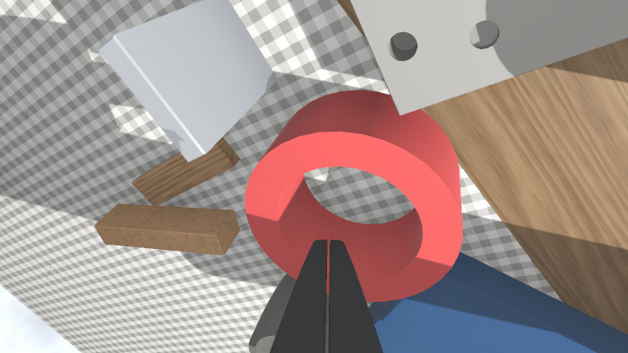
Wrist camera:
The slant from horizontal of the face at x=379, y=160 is 0°.
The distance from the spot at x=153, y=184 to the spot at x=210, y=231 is 5.6 cm.
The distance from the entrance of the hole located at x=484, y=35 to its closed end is 0.4 cm.
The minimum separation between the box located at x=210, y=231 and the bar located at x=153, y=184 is 0.5 cm.
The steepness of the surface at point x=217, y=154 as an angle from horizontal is 1°.
